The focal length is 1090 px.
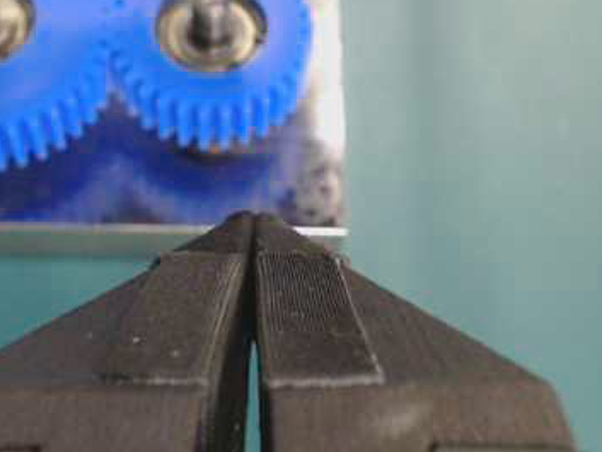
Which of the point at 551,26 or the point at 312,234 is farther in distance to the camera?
the point at 551,26

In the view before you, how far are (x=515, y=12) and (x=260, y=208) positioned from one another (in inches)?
5.57

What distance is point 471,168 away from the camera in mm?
384

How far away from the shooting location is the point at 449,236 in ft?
1.22

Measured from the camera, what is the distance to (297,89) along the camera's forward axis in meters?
0.32

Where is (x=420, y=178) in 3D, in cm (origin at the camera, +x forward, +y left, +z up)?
(38.1, -4.2, 1.7)

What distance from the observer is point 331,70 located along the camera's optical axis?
0.37 m

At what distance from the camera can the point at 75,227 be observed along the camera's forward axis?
33.9 cm

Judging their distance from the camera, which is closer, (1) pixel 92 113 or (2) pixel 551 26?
(1) pixel 92 113

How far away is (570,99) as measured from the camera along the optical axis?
1.314ft

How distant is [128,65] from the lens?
31.9 centimetres

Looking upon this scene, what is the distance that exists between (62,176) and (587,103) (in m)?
0.19

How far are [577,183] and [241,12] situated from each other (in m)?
0.14

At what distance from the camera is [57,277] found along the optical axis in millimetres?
355

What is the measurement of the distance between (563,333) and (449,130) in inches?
3.27

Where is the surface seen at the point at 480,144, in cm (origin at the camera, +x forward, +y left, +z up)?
(38.9, -6.4, 2.9)

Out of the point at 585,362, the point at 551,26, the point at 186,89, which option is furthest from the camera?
the point at 551,26

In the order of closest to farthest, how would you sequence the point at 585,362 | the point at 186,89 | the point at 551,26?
the point at 186,89, the point at 585,362, the point at 551,26

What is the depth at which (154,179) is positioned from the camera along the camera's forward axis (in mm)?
348

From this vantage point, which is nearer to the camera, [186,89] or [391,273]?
[186,89]

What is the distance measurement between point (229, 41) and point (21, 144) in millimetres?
68

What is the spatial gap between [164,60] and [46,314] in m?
0.09

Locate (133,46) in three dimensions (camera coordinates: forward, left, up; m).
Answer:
(0.321, 0.050, 0.053)
